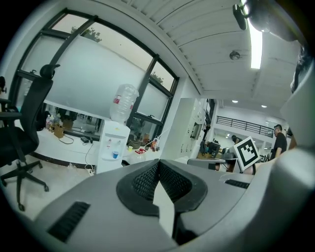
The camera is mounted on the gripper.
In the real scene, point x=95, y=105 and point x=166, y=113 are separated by 1.63 metres, point to point.
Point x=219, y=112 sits 6.11 metres from the camera.
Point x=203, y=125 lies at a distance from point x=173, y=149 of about 1.91 metres.
